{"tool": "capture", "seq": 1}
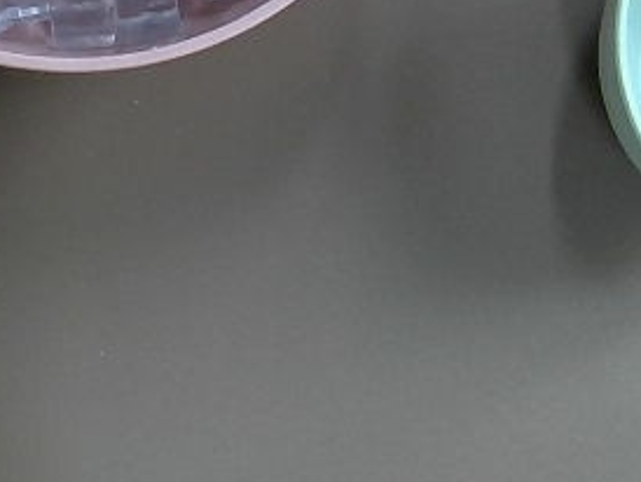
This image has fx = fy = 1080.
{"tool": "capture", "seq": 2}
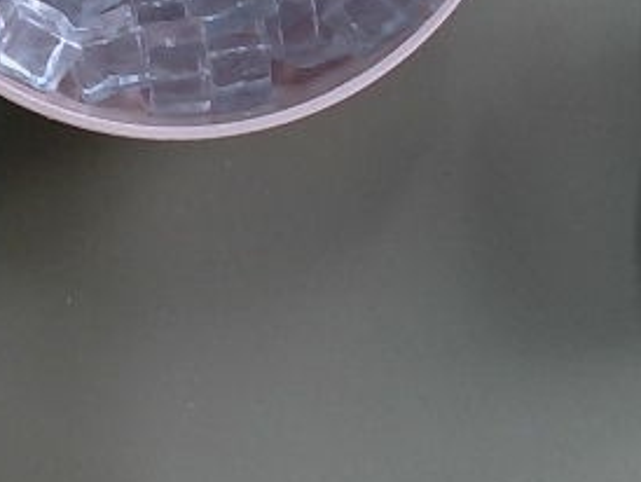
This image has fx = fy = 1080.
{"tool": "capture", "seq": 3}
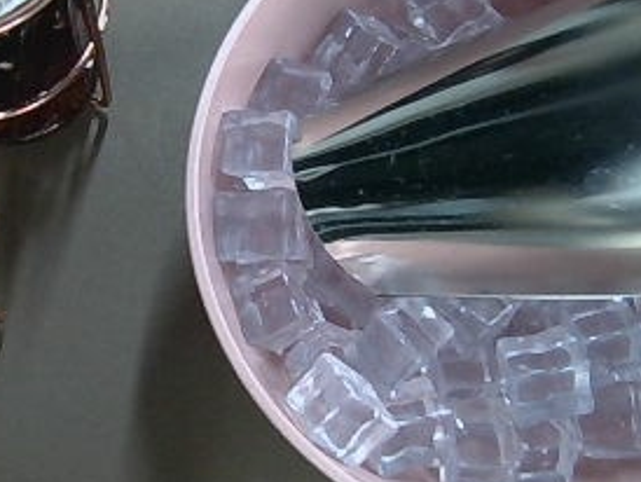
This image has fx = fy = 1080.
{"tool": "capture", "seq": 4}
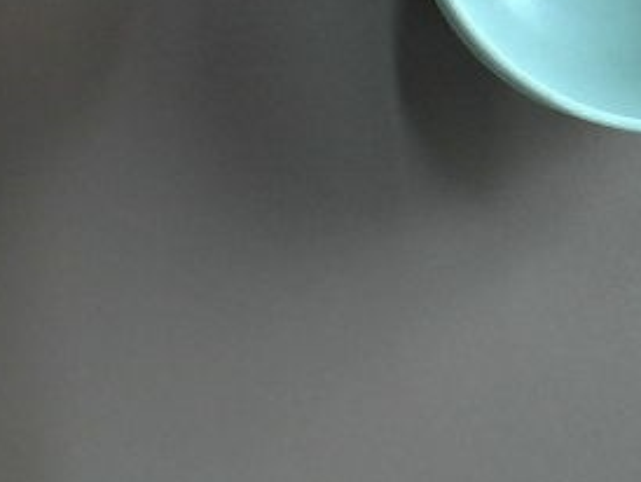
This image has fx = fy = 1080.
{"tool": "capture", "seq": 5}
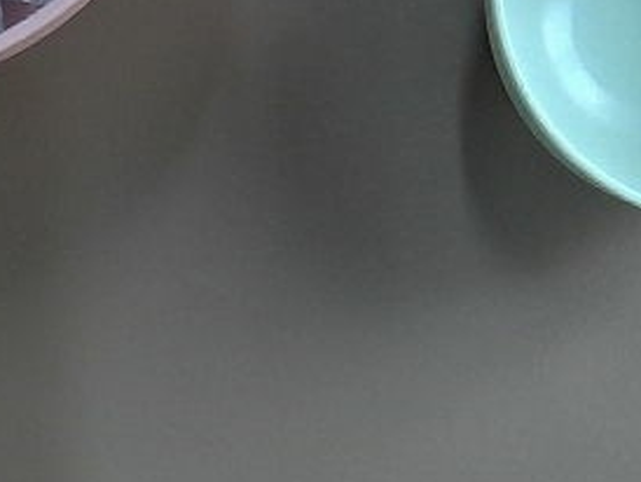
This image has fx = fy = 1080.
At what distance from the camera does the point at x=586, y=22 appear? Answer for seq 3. 31.8 centimetres
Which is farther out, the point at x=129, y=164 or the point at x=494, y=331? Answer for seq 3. The point at x=129, y=164
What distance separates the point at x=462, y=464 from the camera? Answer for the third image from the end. 33.8 centimetres
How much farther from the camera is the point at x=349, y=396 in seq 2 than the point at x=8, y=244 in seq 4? 7.8 centimetres
